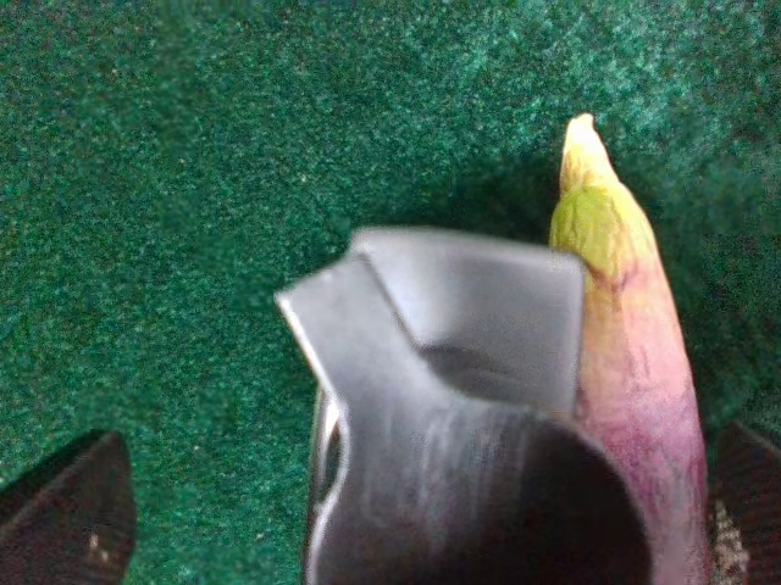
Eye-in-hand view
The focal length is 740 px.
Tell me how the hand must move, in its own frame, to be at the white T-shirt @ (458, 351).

not in the image

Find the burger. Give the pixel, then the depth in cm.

burger not visible

Tell me the horizontal and vertical moves to align the end effector with the eggplant @ (635, 355).

4.5 centimetres right, 0.6 centimetres up

